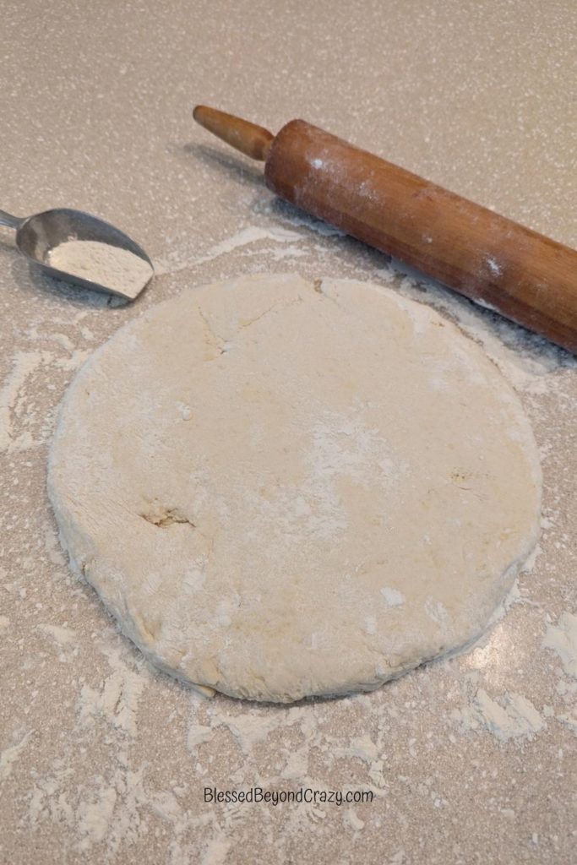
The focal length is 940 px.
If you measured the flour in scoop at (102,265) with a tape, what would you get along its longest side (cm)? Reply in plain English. Around 6.7 cm long.
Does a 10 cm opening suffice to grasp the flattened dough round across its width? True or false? false
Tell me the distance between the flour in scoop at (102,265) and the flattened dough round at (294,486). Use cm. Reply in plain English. Somewhere around 21.9 cm.
